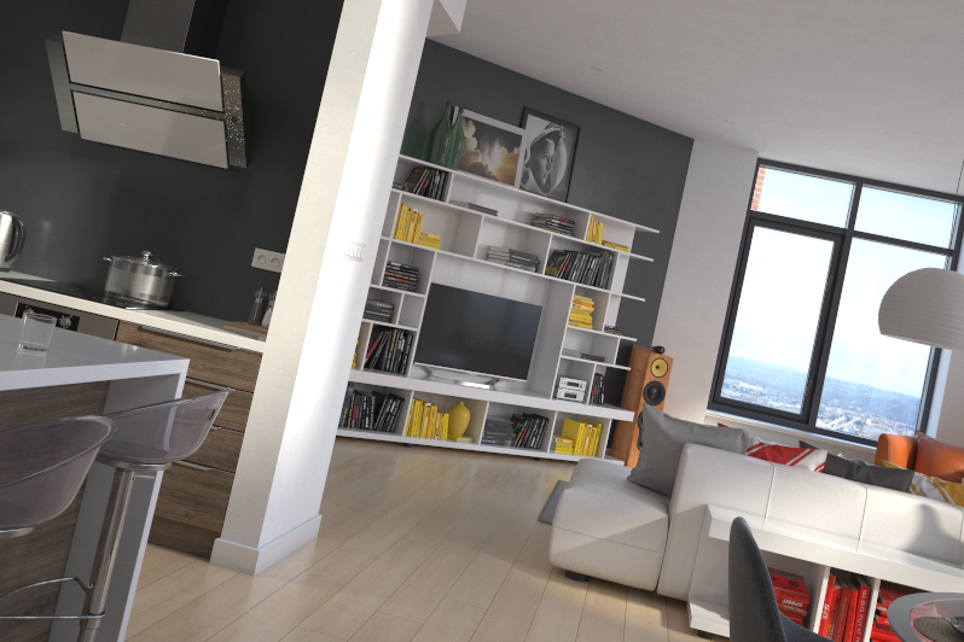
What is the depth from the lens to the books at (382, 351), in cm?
785.6
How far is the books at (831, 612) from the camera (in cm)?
454.0
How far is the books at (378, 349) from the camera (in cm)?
781.6
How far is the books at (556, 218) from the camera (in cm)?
874.7
